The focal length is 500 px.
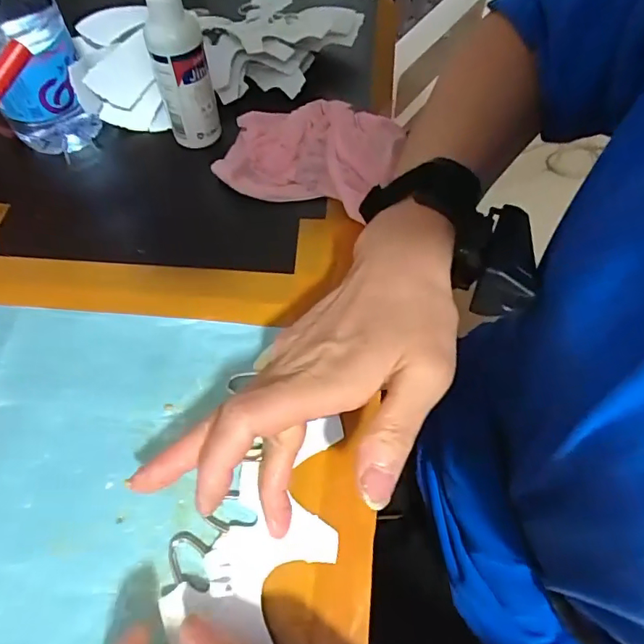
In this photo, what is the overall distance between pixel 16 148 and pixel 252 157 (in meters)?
0.194

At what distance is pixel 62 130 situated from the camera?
39.4 centimetres

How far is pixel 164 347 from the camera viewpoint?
12.29 inches

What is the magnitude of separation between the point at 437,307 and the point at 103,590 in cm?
21.4

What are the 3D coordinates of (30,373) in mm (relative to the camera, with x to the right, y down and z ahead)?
(-180, 32, 305)

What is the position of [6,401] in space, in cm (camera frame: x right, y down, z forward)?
(-18.8, 4.7, 29.4)

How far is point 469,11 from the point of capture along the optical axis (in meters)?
0.931

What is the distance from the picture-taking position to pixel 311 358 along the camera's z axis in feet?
0.743

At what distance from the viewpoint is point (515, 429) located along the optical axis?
0.302m

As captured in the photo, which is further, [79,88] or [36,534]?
[79,88]

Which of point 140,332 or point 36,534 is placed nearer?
point 36,534

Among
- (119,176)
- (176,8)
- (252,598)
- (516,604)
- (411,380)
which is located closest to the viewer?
(411,380)

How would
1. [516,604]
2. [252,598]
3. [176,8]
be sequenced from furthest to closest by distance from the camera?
[516,604] → [176,8] → [252,598]

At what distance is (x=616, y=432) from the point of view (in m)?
0.208

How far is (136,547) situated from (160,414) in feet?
0.232

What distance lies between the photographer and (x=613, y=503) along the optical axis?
21.4cm

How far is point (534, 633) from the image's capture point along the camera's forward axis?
0.355 m

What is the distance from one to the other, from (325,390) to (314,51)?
346 millimetres

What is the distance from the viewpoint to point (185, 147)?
40.5 centimetres

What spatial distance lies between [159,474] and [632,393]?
8.00 inches

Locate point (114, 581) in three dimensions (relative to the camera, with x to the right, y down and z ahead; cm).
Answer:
(-10.3, 12.8, 25.0)

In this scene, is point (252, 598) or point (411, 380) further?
point (252, 598)

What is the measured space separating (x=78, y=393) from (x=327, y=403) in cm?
17.1
